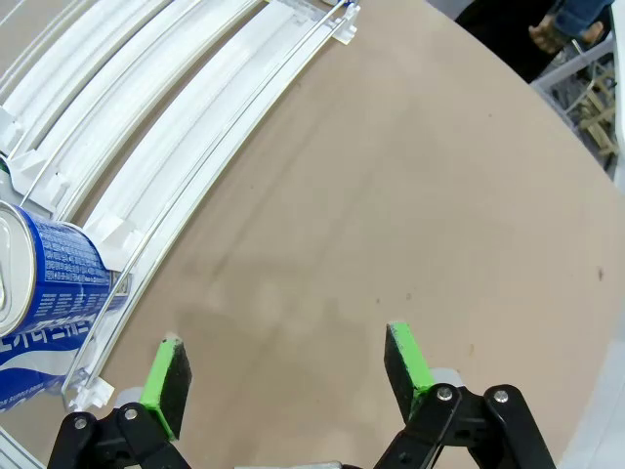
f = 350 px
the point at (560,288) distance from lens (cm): 31.6
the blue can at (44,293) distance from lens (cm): 10.3
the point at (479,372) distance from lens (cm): 28.0
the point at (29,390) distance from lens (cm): 12.0
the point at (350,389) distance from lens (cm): 25.3
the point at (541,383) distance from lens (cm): 29.7
